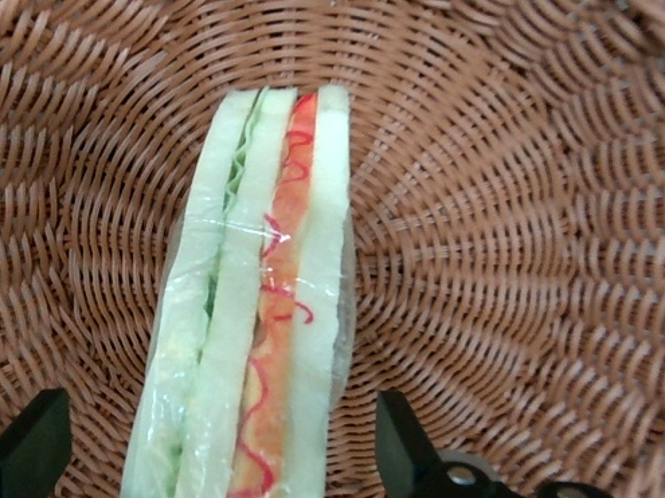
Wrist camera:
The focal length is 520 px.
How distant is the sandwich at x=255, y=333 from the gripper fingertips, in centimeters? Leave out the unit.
3.7
